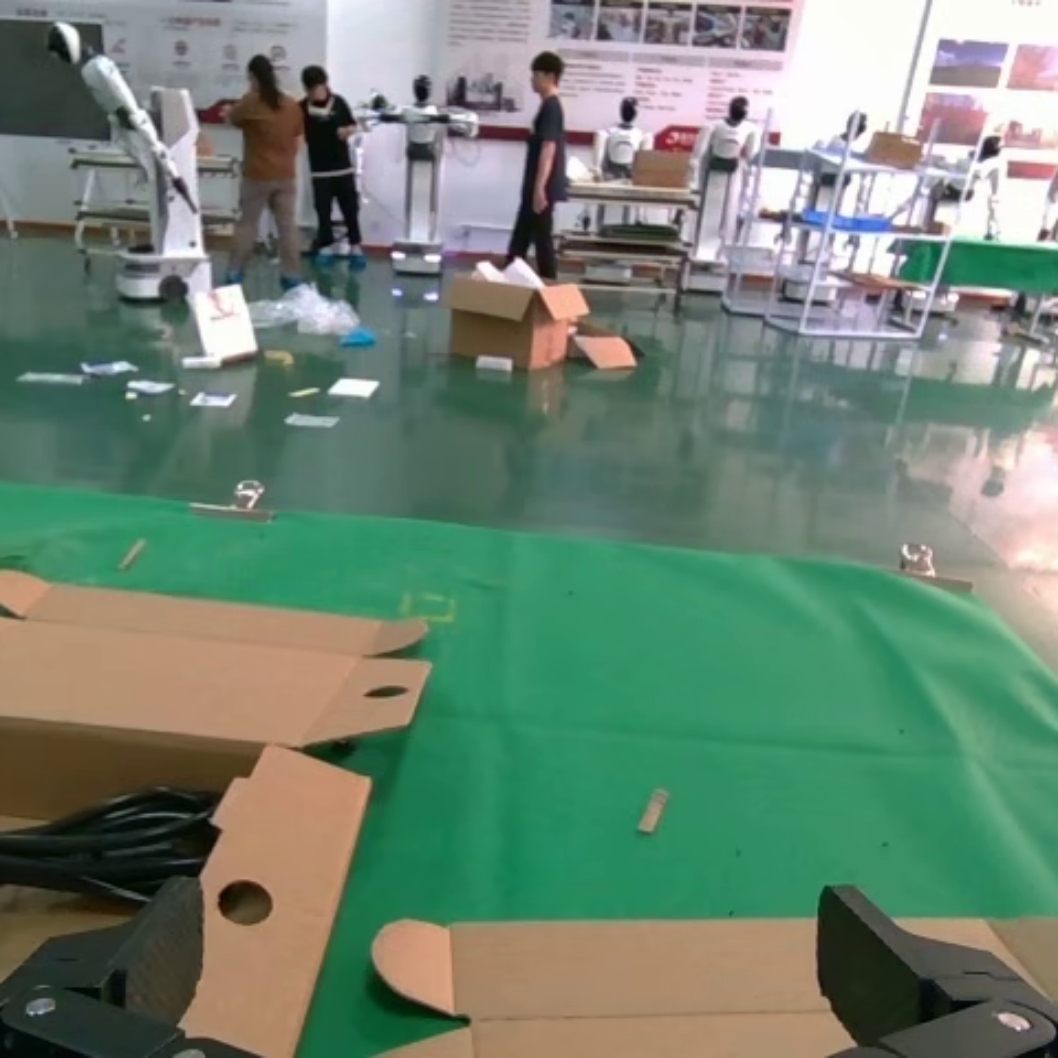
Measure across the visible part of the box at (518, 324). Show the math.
True size ≈ 55.8 cm
Opposite edges: (452, 320), (567, 328)
Size in pixels = sqrt((567 - 452)^2 + (328 - 320)^2) = 115 px
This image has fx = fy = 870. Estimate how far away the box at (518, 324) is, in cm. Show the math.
Distance from the camera = focal length * true size / size in pixels = 870 * 55.8 / 115 = 422.1 cm
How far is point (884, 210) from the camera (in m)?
4.74
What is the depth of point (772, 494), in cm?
292.2
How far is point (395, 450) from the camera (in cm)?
311.4
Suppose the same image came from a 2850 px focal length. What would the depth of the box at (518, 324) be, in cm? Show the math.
Distance from the camera = focal length * true size / size in pixels = 2850 * 55.8 / 115 = 1382.9 cm
